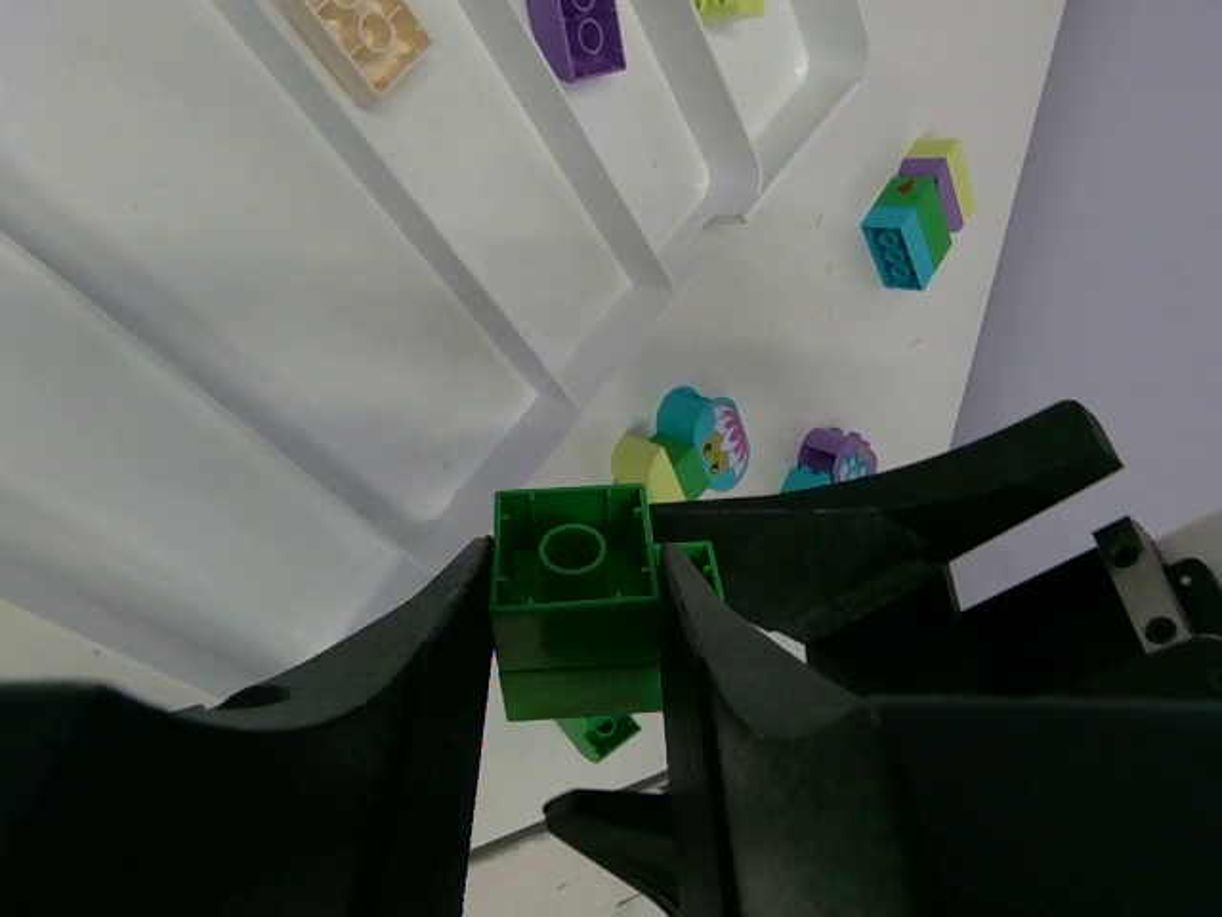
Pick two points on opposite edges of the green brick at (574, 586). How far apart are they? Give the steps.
Physical size ≈ 3.6 cm
Endpoints: (569, 488), (579, 667)
Apparent size = √((579 − 569)² + (667 − 488)²) = 179 px
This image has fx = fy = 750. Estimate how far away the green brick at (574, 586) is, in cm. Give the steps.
Depth = focal length × physical size / apparent size = 750 × 3.6 / 179 = 15.1 cm
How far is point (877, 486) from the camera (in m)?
0.192
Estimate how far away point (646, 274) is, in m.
0.380
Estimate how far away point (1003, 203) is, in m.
0.657
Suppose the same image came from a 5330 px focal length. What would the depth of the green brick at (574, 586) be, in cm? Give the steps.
Depth = focal length × physical size / apparent size = 5330 × 3.6 / 179 = 107.2 cm
